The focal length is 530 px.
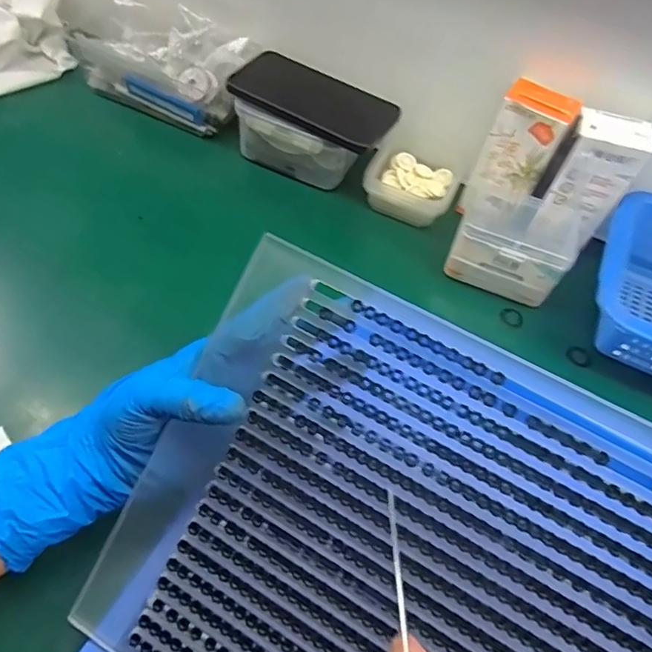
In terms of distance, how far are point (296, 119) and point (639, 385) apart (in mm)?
396

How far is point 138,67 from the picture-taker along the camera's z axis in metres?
0.52

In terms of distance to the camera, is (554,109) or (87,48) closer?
(554,109)

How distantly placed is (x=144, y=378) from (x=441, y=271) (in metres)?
0.30

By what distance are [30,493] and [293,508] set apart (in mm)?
143

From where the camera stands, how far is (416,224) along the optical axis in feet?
1.68

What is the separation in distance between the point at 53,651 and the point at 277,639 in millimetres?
145

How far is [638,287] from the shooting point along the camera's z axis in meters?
0.49

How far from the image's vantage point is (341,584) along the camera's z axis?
0.26 metres

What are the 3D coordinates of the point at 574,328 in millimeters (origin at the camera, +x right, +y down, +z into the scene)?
(213, 1, 471)

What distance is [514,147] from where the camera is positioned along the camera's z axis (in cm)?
45.6

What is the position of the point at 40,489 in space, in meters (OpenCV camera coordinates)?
(-0.154, 0.087, 0.288)

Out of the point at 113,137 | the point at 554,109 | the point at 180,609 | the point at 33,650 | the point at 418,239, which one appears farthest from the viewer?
the point at 113,137

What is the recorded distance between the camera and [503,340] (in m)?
0.47

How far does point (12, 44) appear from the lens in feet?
1.83

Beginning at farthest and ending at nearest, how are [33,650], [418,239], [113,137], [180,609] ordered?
[113,137]
[418,239]
[33,650]
[180,609]

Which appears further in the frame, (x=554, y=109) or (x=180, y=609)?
(x=554, y=109)

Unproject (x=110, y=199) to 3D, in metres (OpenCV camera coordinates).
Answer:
(-0.250, -0.147, 0.597)

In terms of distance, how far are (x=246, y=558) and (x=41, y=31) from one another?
638mm

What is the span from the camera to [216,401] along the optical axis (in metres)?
0.26

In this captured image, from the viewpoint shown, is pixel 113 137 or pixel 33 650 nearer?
pixel 33 650

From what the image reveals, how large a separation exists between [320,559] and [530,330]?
290mm

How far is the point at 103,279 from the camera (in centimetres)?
62.2
